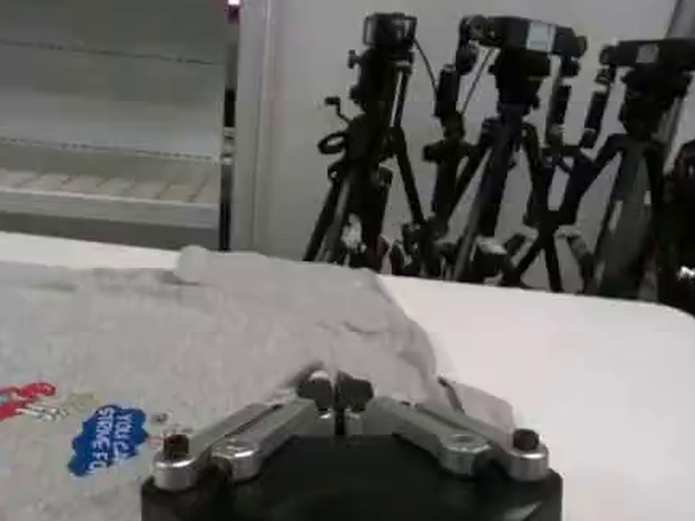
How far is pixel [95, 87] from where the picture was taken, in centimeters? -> Approx. 114.7 cm
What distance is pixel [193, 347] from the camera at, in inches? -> Approx. 13.9 in
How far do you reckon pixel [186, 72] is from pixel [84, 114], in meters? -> Approx. 0.251 m
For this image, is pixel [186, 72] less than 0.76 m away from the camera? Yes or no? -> No
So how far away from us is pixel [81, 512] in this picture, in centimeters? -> Approx. 21.4 cm
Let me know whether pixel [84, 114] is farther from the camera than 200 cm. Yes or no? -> No
